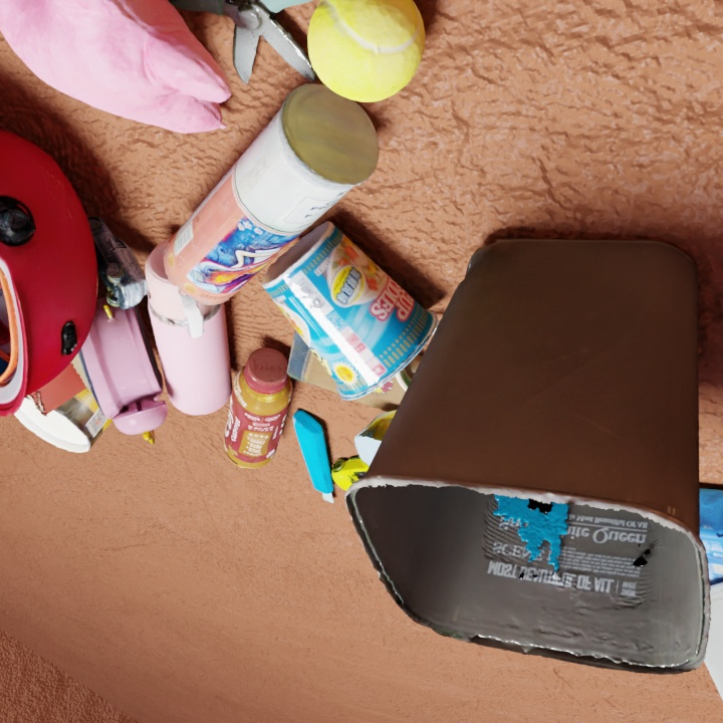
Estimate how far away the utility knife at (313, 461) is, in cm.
99.7
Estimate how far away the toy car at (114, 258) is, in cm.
80.3
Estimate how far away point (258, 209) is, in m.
0.623
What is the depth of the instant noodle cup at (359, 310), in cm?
69.6
